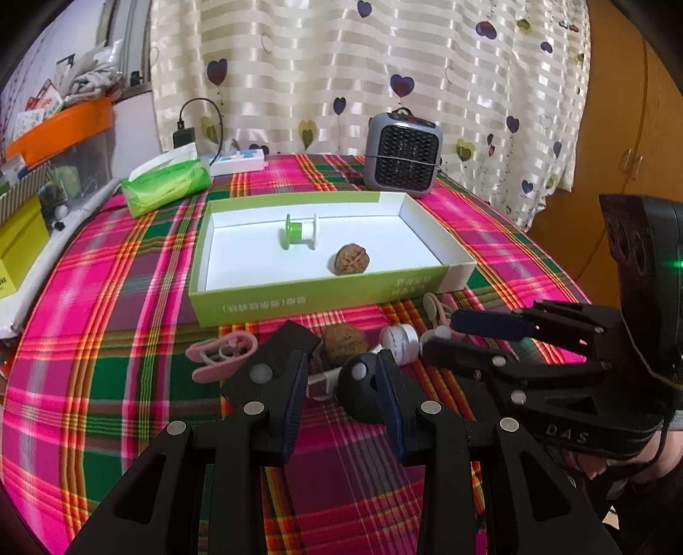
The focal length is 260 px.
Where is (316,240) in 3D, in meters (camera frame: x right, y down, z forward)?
(-0.024, -0.047, 0.243)

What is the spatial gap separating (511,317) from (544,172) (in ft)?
3.02

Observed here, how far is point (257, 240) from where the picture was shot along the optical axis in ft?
0.86

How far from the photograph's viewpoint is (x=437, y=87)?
48.1cm

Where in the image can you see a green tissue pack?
(167, 185)

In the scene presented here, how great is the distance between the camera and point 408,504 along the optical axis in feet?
0.35

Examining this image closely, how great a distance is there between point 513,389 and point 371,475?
89mm

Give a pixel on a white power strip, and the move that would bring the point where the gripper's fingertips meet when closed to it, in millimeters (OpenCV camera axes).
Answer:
(237, 162), offset (-185, -263, 273)

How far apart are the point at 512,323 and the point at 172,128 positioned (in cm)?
65.7

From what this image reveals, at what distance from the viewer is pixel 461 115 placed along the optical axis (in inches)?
22.48

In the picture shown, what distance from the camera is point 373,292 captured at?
20.4 cm

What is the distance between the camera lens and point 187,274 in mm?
215

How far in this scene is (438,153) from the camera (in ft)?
1.16

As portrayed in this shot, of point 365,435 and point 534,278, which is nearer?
point 365,435

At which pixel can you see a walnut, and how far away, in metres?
(350, 265), 0.221 metres

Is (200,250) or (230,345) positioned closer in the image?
(230,345)

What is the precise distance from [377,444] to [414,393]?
0.236ft

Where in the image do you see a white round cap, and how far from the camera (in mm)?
[401, 337], 165 mm

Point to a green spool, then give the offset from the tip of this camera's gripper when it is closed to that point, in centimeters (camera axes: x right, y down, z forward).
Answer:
(298,230), offset (-3.9, -8.9, 10.4)

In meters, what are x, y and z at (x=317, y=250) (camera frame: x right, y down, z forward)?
(-0.024, -0.040, 0.261)

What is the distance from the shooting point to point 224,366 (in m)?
0.14

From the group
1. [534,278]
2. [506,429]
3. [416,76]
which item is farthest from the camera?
[416,76]

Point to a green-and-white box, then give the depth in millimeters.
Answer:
[324,299], 191 millimeters
